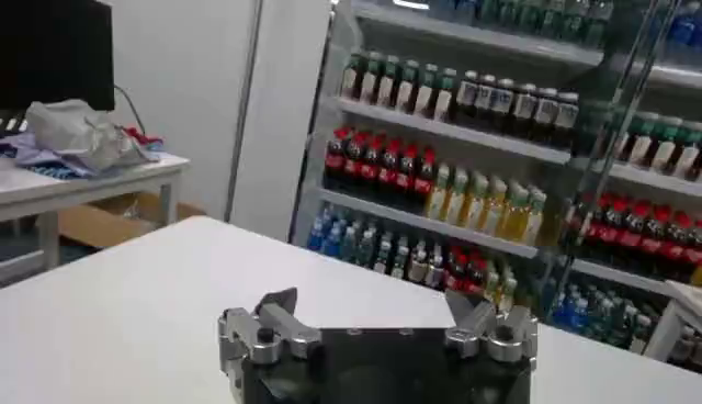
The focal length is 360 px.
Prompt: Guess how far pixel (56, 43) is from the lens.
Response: 100 cm.

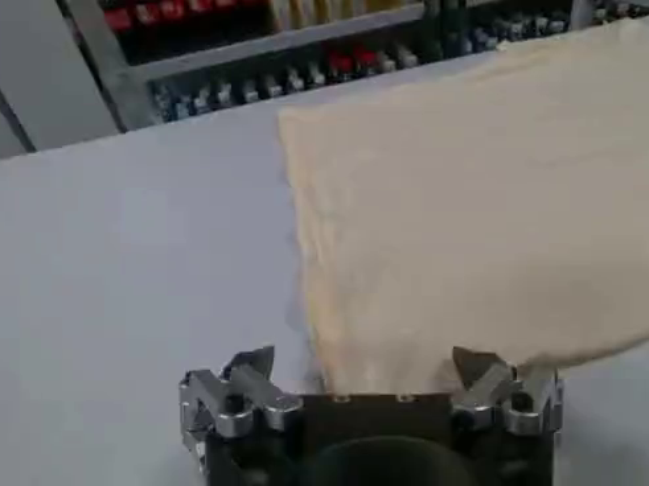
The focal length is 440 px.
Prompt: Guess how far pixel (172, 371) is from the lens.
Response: 26 cm.

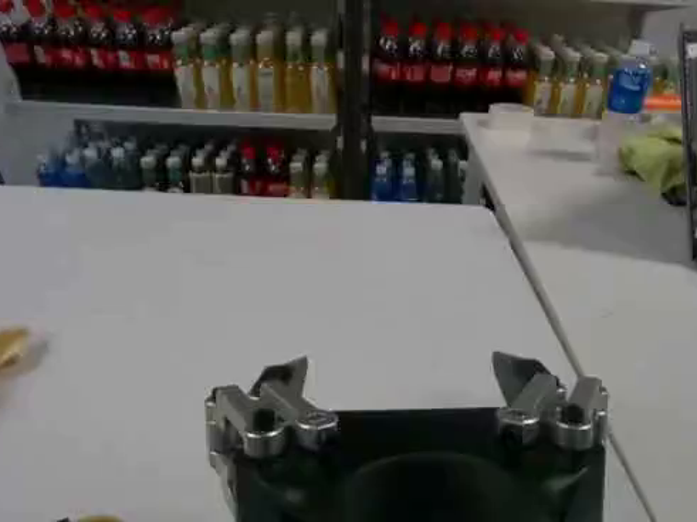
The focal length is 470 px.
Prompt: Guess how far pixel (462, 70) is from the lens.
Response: 126 cm.

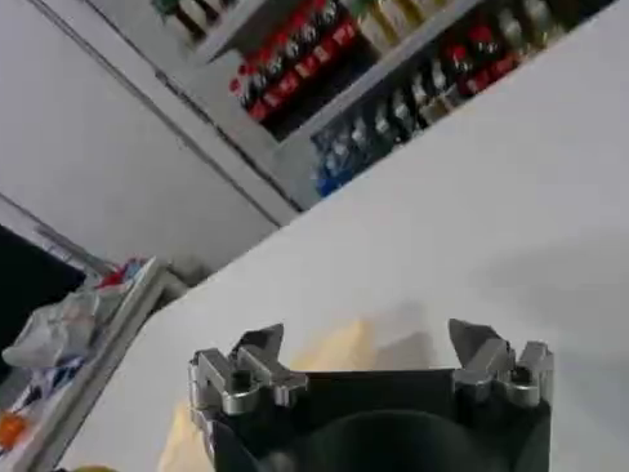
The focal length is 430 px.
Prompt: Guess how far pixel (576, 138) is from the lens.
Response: 30 cm.

